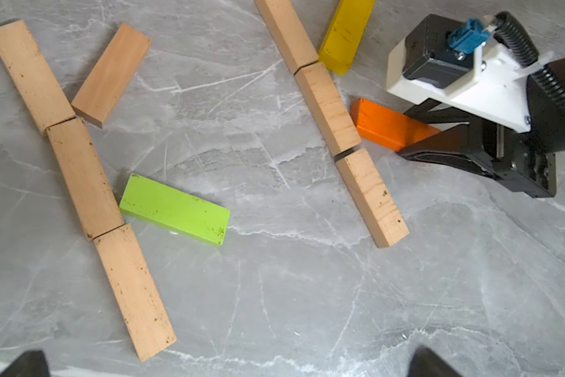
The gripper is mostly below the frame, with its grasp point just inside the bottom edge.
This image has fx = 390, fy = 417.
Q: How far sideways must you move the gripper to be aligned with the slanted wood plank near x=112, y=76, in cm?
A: 8.2 cm to the left
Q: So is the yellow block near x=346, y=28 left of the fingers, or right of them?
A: right
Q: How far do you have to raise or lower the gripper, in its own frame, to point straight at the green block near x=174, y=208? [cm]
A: 6.3 cm down
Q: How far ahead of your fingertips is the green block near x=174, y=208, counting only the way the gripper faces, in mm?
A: ~160 mm
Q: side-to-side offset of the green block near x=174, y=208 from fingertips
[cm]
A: 3.5 cm to the left
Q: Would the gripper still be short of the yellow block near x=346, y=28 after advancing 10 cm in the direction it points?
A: yes
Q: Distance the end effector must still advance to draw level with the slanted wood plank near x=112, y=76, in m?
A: ~0.212 m
